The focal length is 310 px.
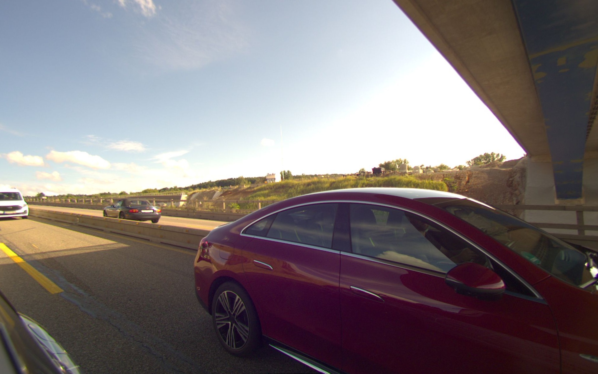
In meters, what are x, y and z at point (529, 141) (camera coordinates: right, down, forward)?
(23.30, -4.33, 30.75)

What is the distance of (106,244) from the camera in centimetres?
876

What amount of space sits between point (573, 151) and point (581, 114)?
725cm

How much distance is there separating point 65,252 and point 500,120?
85.7 feet

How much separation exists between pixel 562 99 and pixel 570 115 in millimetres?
3016

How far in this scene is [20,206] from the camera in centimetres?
1861

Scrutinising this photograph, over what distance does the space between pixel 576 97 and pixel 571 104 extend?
3.53 feet

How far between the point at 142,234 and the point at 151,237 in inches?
28.3

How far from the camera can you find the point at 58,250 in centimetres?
796

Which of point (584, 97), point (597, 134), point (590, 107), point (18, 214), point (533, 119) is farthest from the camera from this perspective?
point (597, 134)

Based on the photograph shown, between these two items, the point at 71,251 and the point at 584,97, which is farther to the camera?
the point at 584,97

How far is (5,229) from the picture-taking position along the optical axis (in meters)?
13.1

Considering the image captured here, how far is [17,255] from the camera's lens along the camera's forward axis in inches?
296

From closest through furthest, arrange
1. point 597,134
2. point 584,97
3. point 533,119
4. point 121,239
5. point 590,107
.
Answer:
1. point 121,239
2. point 584,97
3. point 590,107
4. point 533,119
5. point 597,134

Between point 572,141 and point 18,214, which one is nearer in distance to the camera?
point 18,214

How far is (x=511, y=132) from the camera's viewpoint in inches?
1041

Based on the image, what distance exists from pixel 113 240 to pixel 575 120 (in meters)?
24.2

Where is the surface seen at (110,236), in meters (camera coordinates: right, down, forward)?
(-6.23, 1.65, 10.51)

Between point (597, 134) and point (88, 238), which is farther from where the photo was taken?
point (597, 134)

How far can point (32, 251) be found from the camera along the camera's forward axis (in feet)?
26.0

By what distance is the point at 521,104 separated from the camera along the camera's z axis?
18899mm

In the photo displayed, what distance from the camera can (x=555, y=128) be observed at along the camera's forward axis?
19408 mm

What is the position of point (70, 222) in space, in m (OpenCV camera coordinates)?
(-10.63, 1.67, 14.75)
